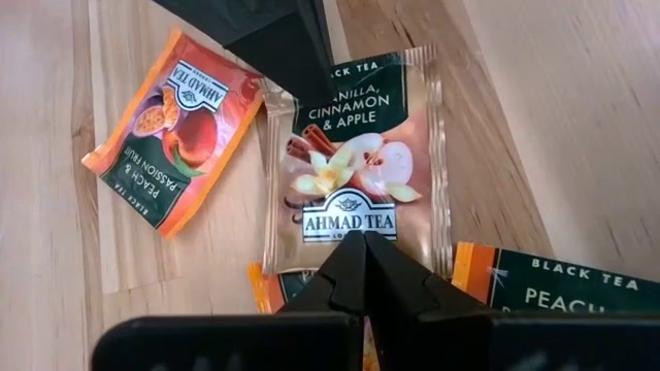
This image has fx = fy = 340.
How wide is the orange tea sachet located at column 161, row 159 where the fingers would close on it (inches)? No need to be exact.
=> Probably around 3 inches.
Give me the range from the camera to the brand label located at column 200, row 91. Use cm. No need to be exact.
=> Roughly 14 centimetres from the viewpoint.
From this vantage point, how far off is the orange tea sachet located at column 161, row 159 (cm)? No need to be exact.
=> That's 14 centimetres.
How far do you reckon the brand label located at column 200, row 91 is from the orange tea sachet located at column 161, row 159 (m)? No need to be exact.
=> My estimate is 0.03 metres.
